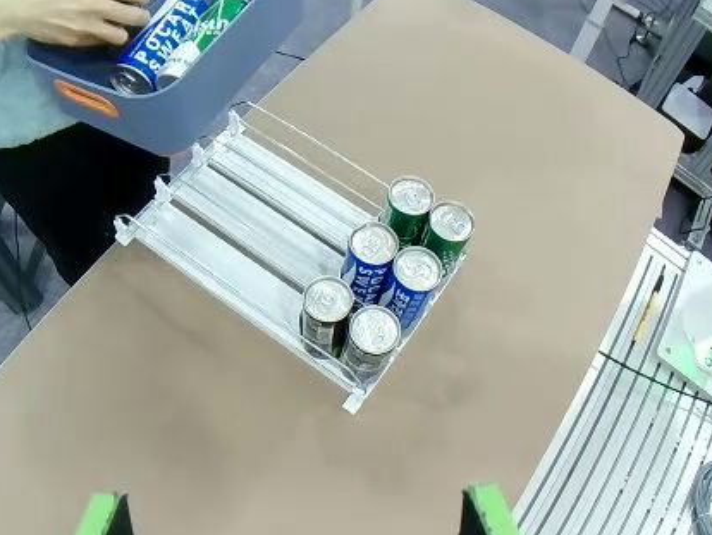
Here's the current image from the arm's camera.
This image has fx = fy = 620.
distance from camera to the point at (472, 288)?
Close to 0.80 metres.
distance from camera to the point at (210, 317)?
Close to 0.73 metres.
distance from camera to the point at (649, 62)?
Close to 2.52 metres.
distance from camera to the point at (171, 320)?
Close to 0.72 metres.
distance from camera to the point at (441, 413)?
Close to 0.71 metres.
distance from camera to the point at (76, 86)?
Close to 0.54 metres.
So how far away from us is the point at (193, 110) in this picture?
Estimated at 0.58 metres.
